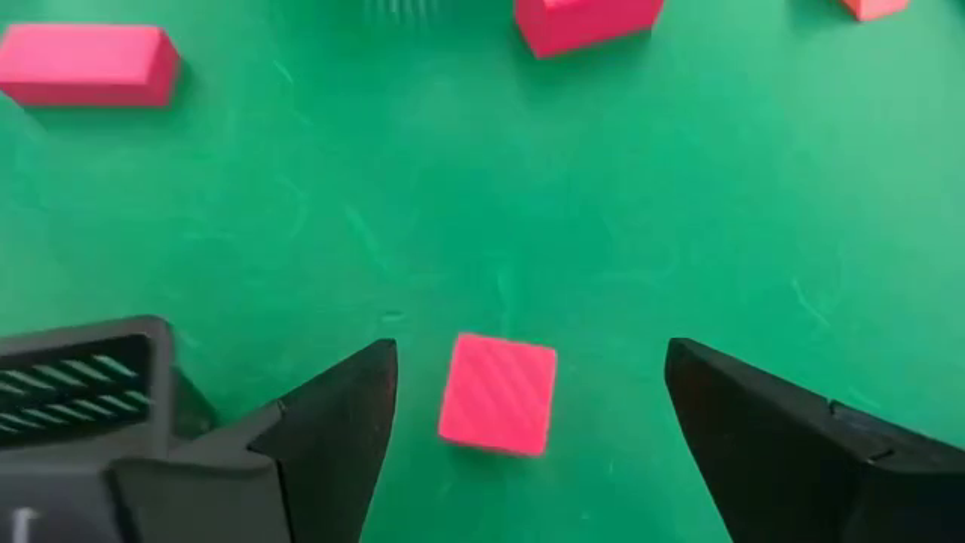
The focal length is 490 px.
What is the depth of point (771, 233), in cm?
17.9
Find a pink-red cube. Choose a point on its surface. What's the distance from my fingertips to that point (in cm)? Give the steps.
Where the fingertips would meet: at (534, 358), depth ≈ 10.9 cm
Pink-red cube: at (501, 394), depth ≈ 12.6 cm
Ahead = object depth - fingertip depth = 12.6 - 10.9 = 1.7 cm
Right of the fingertips ≈ -0.7 cm
Down from the fingertips ≈ 1.2 cm
Total distance = sqrt(ahead^2 + right^2 + down^2) = sqrt(1.7^2 + (-0.7)^2 + 1.2^2) = 2.2 cm
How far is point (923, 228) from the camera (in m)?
0.181
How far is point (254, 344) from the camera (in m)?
0.159
